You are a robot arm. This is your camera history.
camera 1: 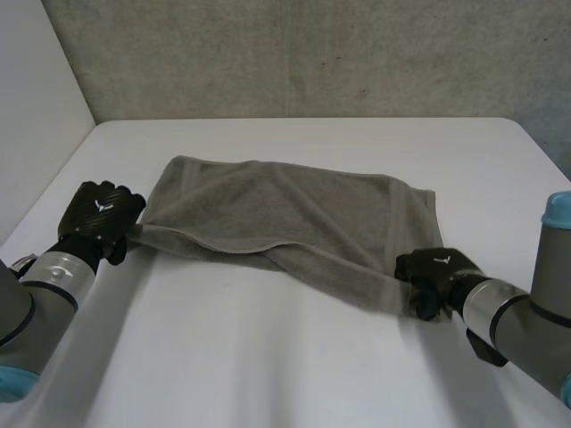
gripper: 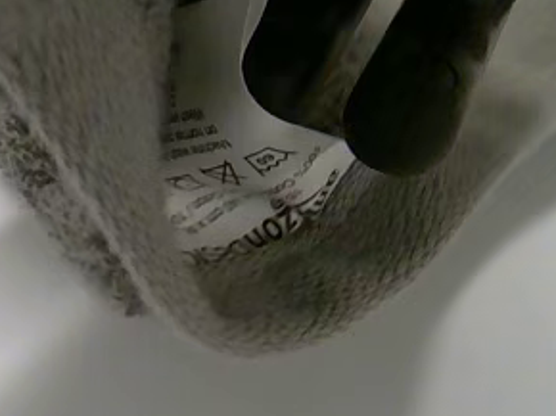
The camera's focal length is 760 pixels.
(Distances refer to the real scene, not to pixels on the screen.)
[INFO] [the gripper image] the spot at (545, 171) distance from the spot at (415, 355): 4.3 inches
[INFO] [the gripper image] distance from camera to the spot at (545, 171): 13.6 inches
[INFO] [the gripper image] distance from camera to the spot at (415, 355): 11.5 inches
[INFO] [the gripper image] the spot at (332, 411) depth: 10.8 inches
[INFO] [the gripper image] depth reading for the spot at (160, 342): 10.6 inches
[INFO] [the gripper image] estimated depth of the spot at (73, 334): 10.4 inches
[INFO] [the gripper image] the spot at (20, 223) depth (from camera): 11.1 inches
